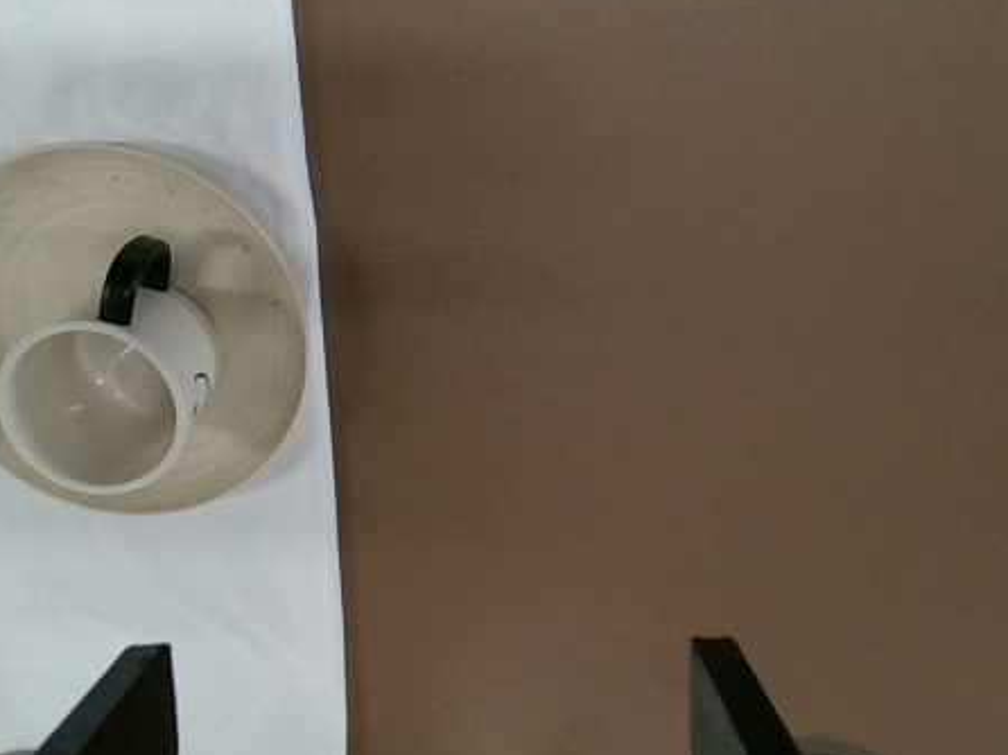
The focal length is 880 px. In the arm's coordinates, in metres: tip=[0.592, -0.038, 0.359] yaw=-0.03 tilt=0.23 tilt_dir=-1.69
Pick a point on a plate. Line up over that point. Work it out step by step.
Plate: pixel (16, 231)
Going straight down, the gripper lands at: (478, 230)
Gap right in the picture ≈ -0.263 m
Gap up in the picture ≈ 0.004 m
Picture right, in the arm's axes = (cos(yaw), sin(yaw)) = (cos(-0.03), sin(-0.03)) = (1.000, -0.030)
Picture up, in the arm's axes = (-sin(yaw), cos(yaw)) = (0.030, 1.000)
Move = gap right · picture right + gap up · picture up = -0.263 · (1.000, -0.030) + 0.004 · (0.030, 1.000) = (-0.263, 0.012) m
Goal = tip + move = (0.592, -0.038) + (-0.263, 0.012) = (0.329, -0.026) m
Length of the move = √((-0.263)² + 0.012²) = 0.263 m
Lined up already (within 0.02 m)? 0.263 ≥ 0.02, so no
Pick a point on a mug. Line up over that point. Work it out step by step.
Mug: pixel (98, 405)
Going straight down, the gripper lands at: (478, 230)
Gap right in the picture ≈ -0.229 m
Gap up in the picture ≈ -0.101 m
Picture right, in the arm's axes = (cos(yaw), sin(yaw)) = (cos(-0.03), sin(-0.03)) = (1.000, -0.030)
Picture up, in the arm's axes = (-sin(yaw), cos(yaw)) = (0.030, 1.000)
Move = gap right · picture right + gap up · picture up = -0.229 · (1.000, -0.030) + (-0.101) · (0.030, 1.000) = (-0.232, -0.094) m
Goal = tip + move = (0.592, -0.038) + (-0.232, -0.094) = (0.360, -0.132) m
Length of the move = √((-0.232)² + (-0.094)²) = 0.250 m
Lined up already (within 0.02 m)? 0.250 ≥ 0.02, so no
